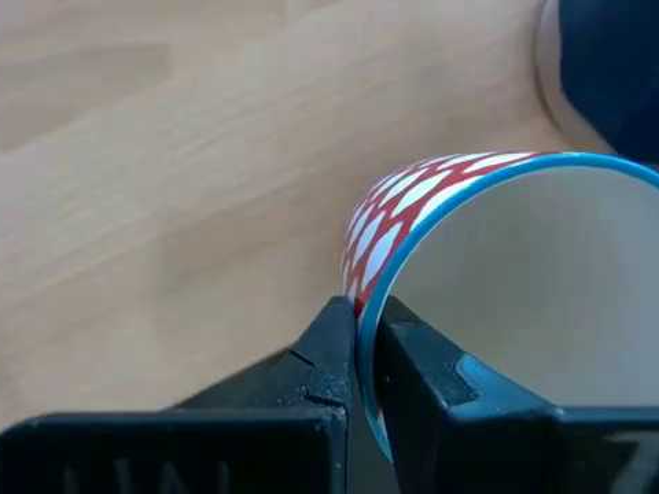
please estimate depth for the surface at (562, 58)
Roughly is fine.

20 centimeters.

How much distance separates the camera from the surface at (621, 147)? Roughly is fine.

20 centimeters.

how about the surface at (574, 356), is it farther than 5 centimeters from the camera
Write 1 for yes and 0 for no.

1

